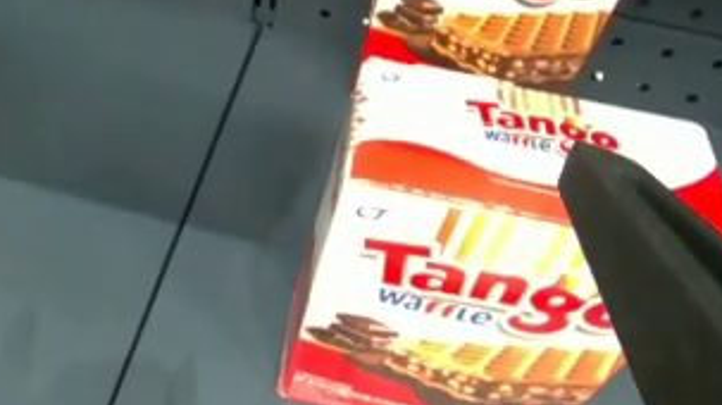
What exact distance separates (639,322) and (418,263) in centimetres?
11.6

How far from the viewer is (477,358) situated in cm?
26.3

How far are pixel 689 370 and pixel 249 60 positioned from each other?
0.36m

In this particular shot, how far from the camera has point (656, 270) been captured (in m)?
0.11

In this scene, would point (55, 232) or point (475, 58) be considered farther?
point (475, 58)

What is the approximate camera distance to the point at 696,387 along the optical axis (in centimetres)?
9.8

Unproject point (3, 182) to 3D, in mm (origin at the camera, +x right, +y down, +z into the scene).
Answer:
(-167, -9, 345)

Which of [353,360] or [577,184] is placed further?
[353,360]

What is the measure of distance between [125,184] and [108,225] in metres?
0.03

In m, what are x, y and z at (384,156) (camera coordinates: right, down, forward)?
(0.005, -0.012, 0.205)

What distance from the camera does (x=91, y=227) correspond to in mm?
340

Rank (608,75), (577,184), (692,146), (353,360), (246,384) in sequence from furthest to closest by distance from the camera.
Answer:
(608,75) → (246,384) → (353,360) → (692,146) → (577,184)

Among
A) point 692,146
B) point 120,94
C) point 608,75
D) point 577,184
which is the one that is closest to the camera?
point 577,184

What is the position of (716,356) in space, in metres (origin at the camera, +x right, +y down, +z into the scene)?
(0.038, 0.017, 0.095)

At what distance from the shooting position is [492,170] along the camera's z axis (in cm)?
21.1

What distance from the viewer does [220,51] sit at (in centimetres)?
42.8

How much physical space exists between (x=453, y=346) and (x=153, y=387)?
12.1 cm

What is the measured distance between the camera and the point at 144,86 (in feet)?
1.31

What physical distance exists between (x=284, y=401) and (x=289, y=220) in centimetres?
8.9

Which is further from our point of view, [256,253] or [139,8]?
[139,8]

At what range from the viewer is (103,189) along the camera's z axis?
0.35 meters

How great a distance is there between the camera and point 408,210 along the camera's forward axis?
209 millimetres

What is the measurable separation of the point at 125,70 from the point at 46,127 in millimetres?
57
